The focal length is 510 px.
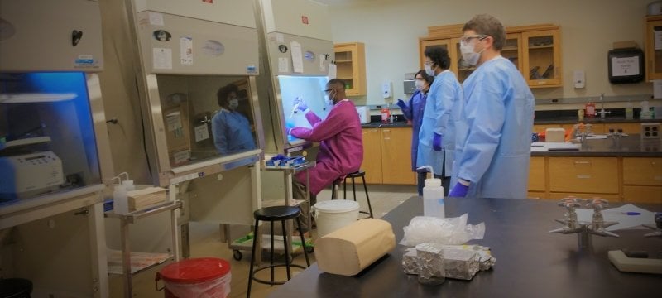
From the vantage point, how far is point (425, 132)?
4641 millimetres

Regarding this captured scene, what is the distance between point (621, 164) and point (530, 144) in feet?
4.98

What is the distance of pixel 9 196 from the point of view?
1912mm

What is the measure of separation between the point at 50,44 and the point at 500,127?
5.92 feet

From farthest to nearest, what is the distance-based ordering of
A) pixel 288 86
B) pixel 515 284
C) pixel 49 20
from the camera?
pixel 288 86 → pixel 49 20 → pixel 515 284

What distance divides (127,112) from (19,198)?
0.89 metres

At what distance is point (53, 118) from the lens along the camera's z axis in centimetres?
210

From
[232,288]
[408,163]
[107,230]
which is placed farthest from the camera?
[408,163]

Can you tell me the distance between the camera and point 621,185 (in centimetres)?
339

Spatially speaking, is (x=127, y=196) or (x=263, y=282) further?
(x=263, y=282)

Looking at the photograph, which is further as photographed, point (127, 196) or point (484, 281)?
point (127, 196)

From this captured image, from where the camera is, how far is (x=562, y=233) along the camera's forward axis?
1.39 m

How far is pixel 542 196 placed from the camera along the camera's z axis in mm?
3648

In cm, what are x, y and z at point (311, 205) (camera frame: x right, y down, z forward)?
(-18, 52, 471)

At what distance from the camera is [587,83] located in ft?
20.7

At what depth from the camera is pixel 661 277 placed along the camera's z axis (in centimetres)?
111

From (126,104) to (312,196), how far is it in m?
2.21

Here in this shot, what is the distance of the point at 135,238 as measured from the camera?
2.88m

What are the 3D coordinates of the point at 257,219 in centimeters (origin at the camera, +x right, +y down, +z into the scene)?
(-44, 42, 306)

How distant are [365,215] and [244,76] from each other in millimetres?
2405

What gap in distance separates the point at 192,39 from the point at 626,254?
230cm

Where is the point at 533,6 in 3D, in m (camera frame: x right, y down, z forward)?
(2.53, -1.79, 6.41)

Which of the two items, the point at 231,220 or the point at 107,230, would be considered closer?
the point at 107,230
